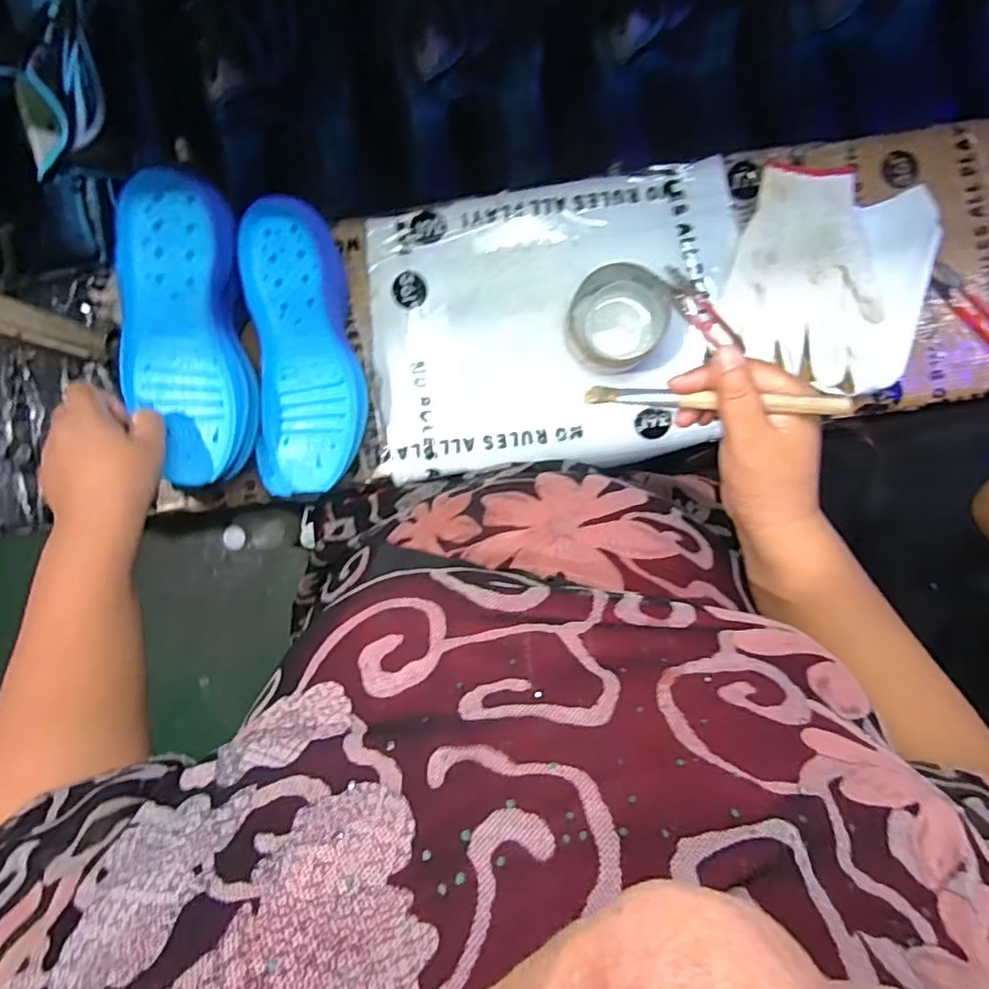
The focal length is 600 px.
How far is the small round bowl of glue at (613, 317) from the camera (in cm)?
52.0
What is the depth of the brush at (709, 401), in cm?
36.4
